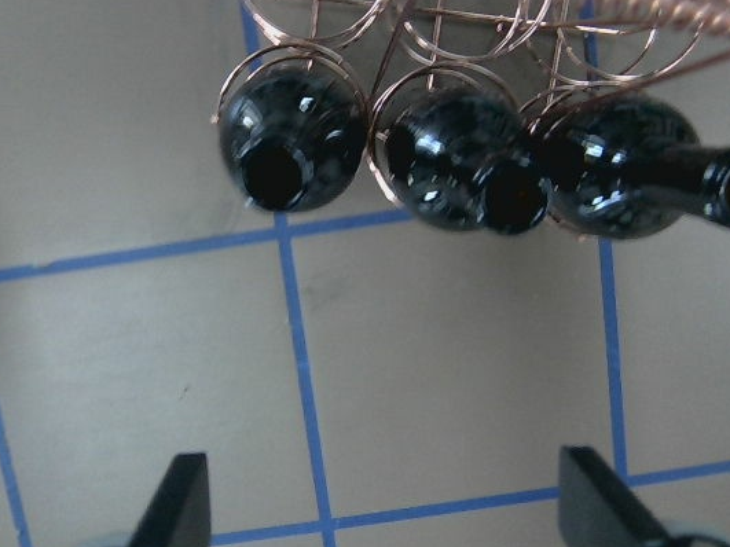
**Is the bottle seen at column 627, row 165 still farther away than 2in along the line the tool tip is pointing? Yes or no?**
yes

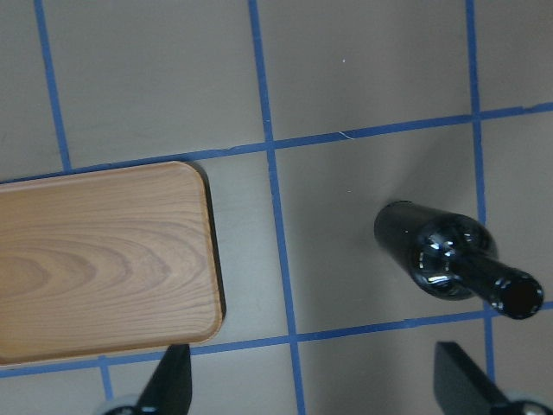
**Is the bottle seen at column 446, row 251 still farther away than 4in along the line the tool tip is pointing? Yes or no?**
yes

